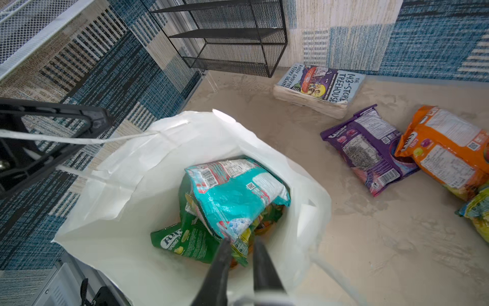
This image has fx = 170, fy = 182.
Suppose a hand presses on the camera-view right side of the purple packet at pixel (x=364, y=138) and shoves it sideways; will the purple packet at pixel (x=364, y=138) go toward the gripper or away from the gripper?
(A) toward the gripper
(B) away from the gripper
A
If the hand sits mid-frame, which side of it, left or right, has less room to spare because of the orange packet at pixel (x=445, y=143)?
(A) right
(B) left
A
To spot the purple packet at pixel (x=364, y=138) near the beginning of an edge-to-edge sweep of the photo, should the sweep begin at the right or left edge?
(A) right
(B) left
A
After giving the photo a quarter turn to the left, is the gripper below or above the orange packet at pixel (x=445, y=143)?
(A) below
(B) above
A
